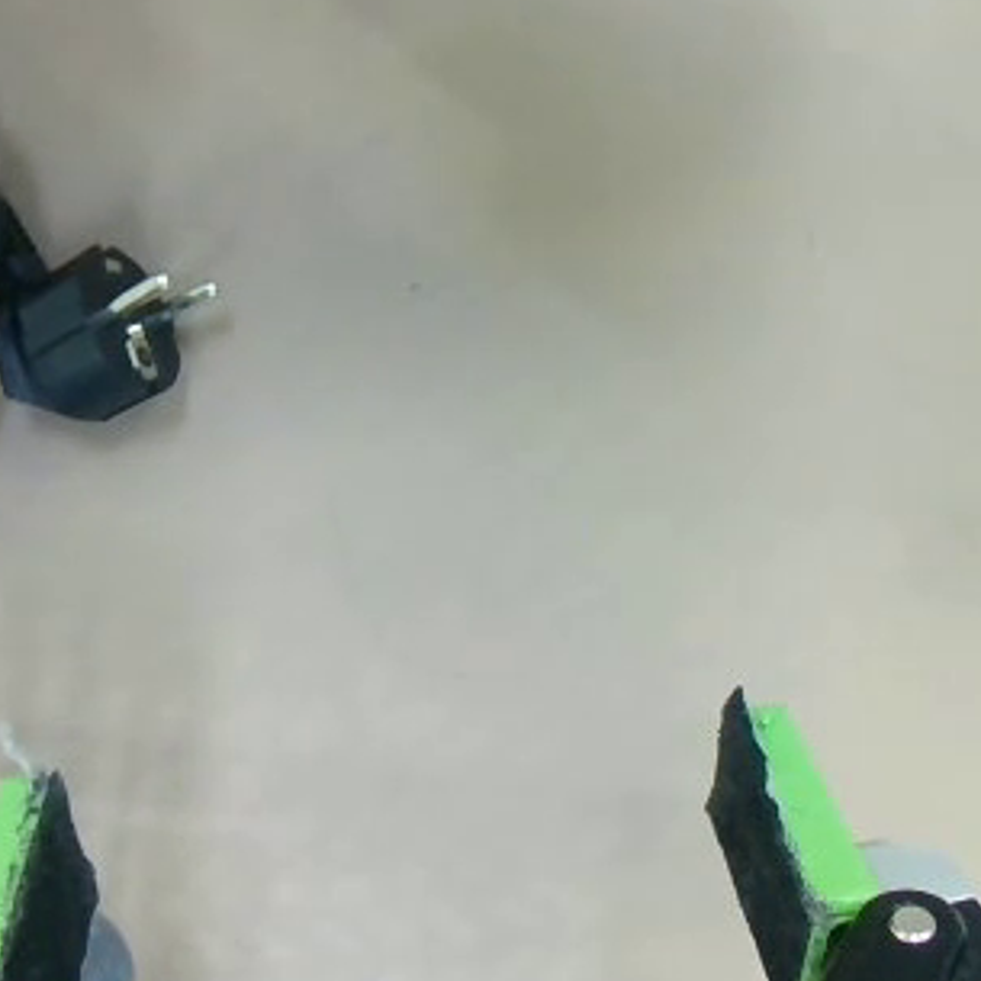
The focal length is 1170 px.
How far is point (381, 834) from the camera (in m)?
0.282
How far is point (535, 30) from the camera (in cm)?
27.5
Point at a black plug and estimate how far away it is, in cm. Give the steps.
Pixel: (82, 332)
Opposite edges: (64, 414), (125, 254)
Size in pixels = √((125 − 64)² + (414 − 254)²) = 171 px
Physical size ≈ 4.0 cm
Distance = focal length × physical size ÷ size in pixels = 1170 × 4.0 ÷ 171 = 27.4 cm
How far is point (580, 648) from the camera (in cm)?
27.9
